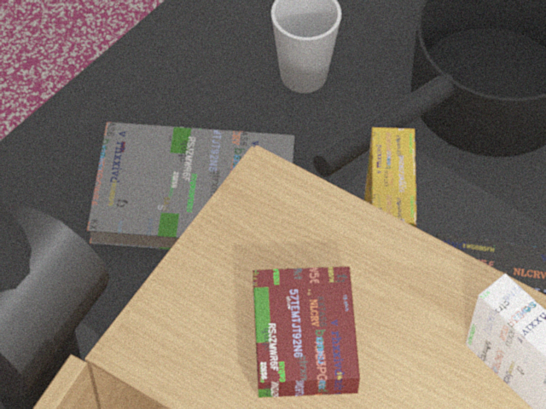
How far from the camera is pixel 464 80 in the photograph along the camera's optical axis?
1.41m

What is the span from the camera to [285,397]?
3.261 feet

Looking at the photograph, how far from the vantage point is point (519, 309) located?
94.8cm

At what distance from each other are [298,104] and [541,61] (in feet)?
0.84

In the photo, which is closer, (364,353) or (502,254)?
(364,353)

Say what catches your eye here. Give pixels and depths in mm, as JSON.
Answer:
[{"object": "cup", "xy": [304, 54], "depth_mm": 1343}, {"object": "book", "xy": [165, 179], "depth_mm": 1321}]

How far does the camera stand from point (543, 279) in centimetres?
124.6

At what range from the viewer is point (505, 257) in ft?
4.13

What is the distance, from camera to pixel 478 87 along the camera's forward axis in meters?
1.41

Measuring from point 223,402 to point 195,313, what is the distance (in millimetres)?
75

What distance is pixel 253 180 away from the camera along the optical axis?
1.09 m

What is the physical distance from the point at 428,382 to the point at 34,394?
0.34 meters

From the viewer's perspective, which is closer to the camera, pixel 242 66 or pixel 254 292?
pixel 254 292

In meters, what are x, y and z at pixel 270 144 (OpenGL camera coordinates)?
(-0.003, 0.058, -1.344)

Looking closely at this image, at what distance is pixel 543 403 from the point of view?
972 mm

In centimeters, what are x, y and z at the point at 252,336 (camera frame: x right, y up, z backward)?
(-1.5, -9.7, -102.0)

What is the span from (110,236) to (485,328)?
44.3 centimetres

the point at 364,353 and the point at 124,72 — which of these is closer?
the point at 364,353
